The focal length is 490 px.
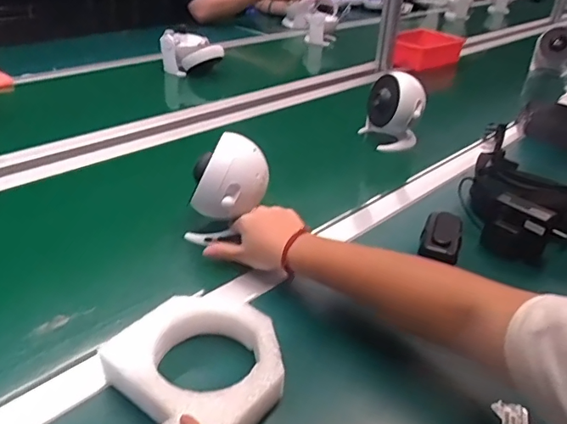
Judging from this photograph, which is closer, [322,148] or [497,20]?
[322,148]

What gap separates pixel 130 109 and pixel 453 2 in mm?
1915

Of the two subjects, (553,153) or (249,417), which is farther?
(553,153)

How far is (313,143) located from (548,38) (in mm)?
906

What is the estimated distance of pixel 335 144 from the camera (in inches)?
42.74

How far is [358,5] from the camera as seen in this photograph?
2289mm

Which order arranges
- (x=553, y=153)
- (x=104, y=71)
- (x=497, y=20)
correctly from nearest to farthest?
(x=553, y=153)
(x=104, y=71)
(x=497, y=20)

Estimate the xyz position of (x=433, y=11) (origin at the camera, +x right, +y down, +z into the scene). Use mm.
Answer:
(752, -1007, 2448)

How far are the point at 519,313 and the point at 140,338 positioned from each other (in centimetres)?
33.7

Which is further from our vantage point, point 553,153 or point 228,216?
point 553,153

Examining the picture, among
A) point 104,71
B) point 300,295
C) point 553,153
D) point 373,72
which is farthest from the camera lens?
point 373,72

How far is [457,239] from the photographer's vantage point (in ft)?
2.155

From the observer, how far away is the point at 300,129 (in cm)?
109.5

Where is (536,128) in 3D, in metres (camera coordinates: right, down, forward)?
(0.542, -0.179, 1.043)

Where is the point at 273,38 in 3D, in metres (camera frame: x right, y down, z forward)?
(-0.037, -0.649, 1.824)

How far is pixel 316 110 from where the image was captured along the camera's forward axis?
1142 millimetres

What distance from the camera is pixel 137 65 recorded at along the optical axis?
129.9 centimetres

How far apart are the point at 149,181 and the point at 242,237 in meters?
0.377

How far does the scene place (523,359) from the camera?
36.2cm

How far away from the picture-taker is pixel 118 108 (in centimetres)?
129.6

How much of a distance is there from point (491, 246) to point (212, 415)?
1.474 feet

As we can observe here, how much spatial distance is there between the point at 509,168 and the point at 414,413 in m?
0.474

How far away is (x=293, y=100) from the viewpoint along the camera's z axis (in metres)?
1.214
